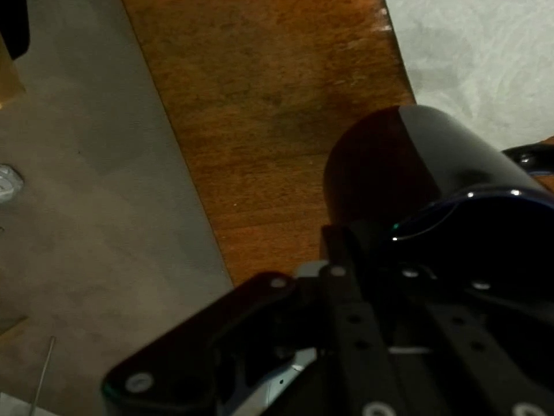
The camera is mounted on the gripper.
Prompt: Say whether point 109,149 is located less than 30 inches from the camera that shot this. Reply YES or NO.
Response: NO

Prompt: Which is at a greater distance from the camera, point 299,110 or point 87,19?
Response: point 87,19

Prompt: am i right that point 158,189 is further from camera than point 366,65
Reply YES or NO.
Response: YES

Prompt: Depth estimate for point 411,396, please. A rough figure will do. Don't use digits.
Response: three inches

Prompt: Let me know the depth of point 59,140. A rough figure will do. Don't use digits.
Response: forty-six inches

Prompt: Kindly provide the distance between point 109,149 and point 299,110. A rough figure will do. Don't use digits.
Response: forty inches

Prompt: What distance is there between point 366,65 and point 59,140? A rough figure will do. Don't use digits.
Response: forty-four inches

